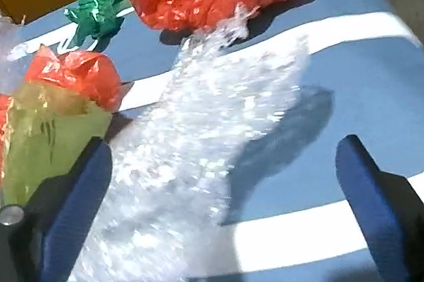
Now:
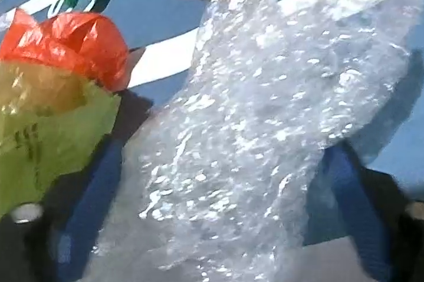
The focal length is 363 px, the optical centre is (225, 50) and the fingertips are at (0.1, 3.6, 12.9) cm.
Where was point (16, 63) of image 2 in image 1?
[41, 83]
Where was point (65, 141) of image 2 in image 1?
[72, 137]
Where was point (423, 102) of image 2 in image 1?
[329, 128]
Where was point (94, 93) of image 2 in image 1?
[94, 109]
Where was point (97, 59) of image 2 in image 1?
[98, 86]
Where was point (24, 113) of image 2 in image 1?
[46, 114]
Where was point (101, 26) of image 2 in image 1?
[102, 62]
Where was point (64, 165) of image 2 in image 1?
[69, 152]
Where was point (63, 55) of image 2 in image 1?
[74, 81]
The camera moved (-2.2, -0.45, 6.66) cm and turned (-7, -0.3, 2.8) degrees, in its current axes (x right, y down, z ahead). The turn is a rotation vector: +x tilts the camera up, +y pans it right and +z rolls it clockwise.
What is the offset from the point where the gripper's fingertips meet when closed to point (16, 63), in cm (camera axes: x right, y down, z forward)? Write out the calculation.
Same point in image 1: (41, 83)
Lens distortion: large, but it mostly cancels out here
Without the rotation = (41, 83) rotated by (7, 0.3, -2.8) degrees = (45, 47)
Shift in x = 45 - 16 = 29 px
Pixels from centre = 45 - 225 = -180 px
Depth = (focal length * move right - pixels from centre * move ahead) / shift = (363 * (-2.2) - (-180) * 6.66) / 29 = (-798.6 - (-1198.8)) / 29 = 400.2 / 29 = 13.8 cm
Right of the camera: about -9.0 cm
Down from the camera: about 0.6 cm
From the fingertips = (right, down, depth) - fingertips = (-9.0, 0.6, 13.8) - (0.1, 3.6, 12.9) = (-9.1, -3.0, 0.9) cm
Between the fingers? no
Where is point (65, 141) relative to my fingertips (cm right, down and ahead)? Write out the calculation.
Same point in image 1: (72, 137)
Lens distortion: too large to triangulate
Depth: about 12.7 cm
Right of the camera: about -6.1 cm
Down from the camera: about 3.5 cm
From the fingertips = (right, down, depth) - fingertips = (-6.1, 3.5, 12.7) - (0.1, 3.6, 12.9) = (-6.2, -0.1, -0.2) cm
Between the fingers? no
